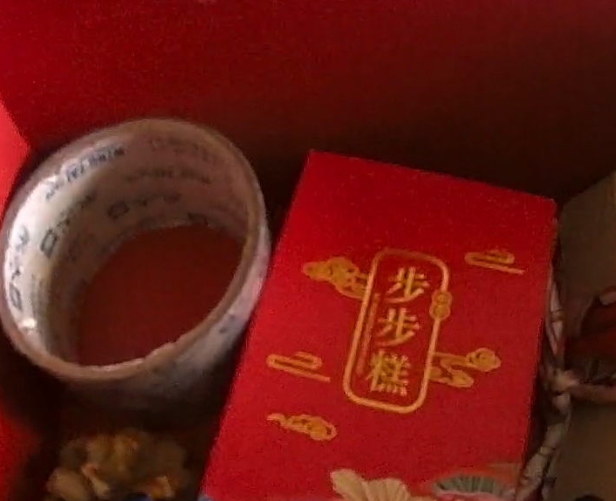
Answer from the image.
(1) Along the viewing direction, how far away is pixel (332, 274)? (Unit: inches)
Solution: 7.1 inches
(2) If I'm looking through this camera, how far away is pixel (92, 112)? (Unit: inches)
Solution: 7.3 inches
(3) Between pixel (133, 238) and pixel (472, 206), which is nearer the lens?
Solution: pixel (472, 206)
